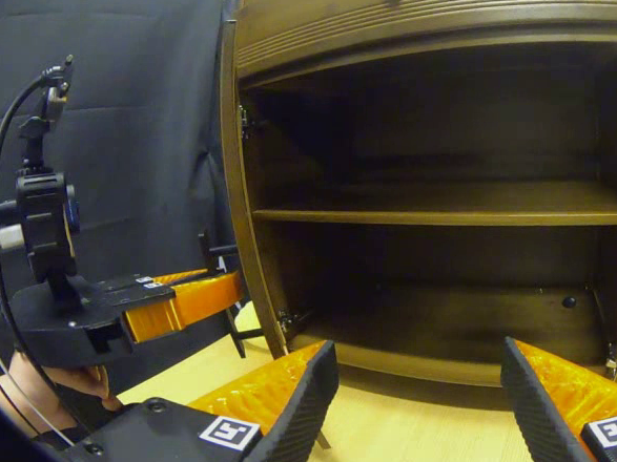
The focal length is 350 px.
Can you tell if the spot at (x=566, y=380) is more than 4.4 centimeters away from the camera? yep
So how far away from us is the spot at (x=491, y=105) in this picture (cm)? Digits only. 56.6
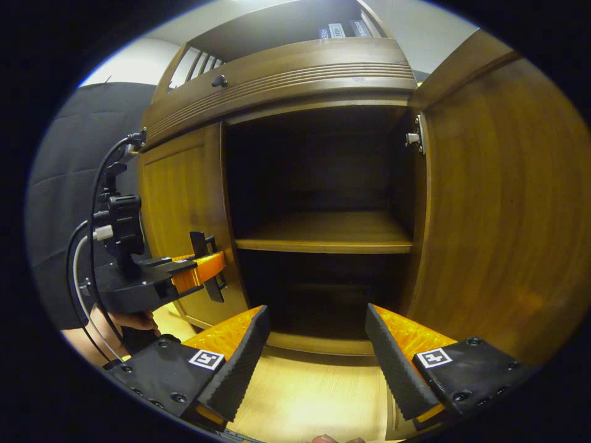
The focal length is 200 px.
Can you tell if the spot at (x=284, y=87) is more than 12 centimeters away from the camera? yep
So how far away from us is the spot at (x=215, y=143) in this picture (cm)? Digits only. 23.7
